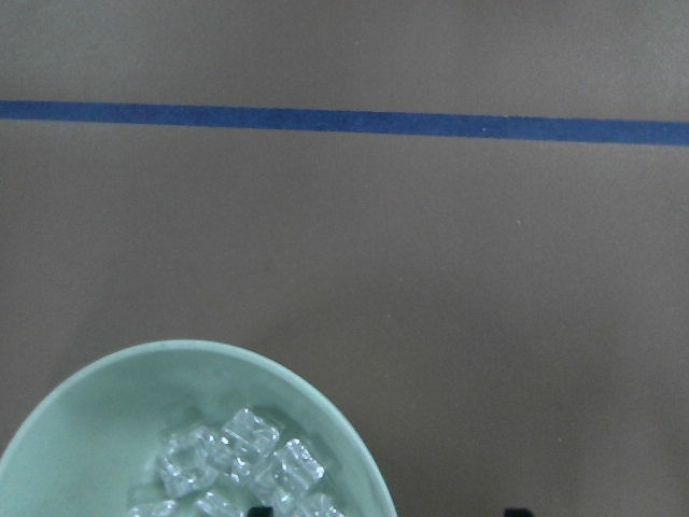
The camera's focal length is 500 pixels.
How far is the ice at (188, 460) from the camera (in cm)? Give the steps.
Physical size: about 2.2 cm
Opposite edges: (180, 435), (198, 491)
Apparent size = sqrt((198 - 180)^2 + (491 - 435)^2) = 59 px
Distance from the camera = focal length * physical size / apparent size = 500 * 2.2 / 59 = 18.6 cm
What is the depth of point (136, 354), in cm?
16.4
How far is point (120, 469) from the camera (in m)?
0.187
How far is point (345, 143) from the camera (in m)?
0.215
